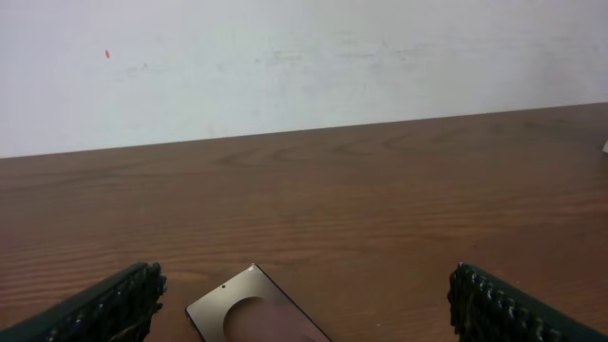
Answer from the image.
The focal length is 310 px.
For alignment with the phone, the direction of travel is left.
In the wrist camera frame, the gripper points at the phone by going down.
